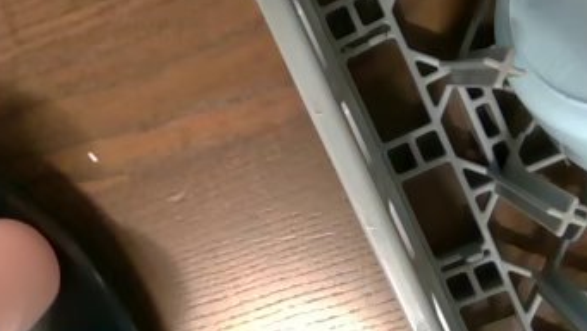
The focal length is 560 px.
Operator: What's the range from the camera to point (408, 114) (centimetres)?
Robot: 26.4 cm
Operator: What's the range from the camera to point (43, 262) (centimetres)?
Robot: 27.6 cm
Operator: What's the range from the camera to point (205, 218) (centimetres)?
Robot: 28.9 cm
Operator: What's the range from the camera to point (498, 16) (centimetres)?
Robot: 20.0 cm
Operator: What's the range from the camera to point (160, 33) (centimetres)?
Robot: 27.6 cm
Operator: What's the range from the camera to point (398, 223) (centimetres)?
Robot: 18.4 cm
